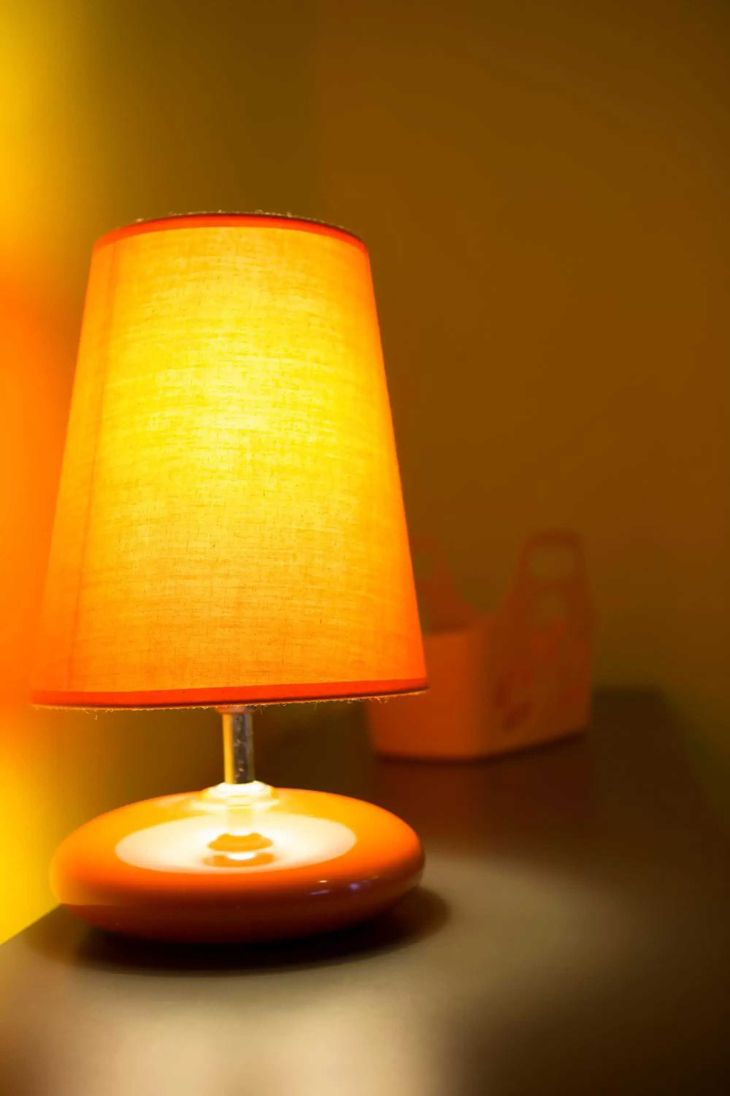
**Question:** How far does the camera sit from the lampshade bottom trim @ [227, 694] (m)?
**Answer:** Looks like 0.708 metres.

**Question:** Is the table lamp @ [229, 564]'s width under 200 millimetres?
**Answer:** yes

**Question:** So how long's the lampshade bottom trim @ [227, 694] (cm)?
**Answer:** 15.3 centimetres or so.

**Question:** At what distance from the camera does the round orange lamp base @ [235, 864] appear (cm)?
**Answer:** I'd estimate 73.3 centimetres.

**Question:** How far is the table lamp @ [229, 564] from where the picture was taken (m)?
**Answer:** That's 0.715 metres.

